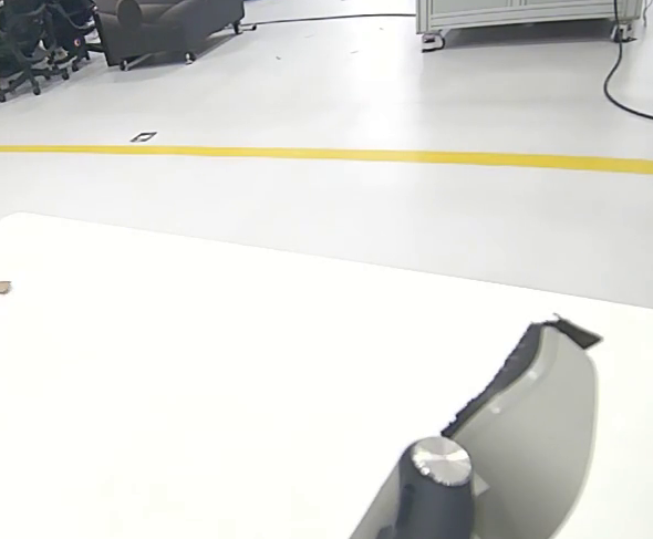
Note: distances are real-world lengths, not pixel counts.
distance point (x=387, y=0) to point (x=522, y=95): 1.86 meters
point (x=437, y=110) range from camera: 2.52 meters
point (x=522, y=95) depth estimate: 2.52 meters
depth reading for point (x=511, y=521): 0.08 meters
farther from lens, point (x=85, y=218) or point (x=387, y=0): point (x=387, y=0)
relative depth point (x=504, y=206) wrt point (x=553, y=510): 1.76 meters
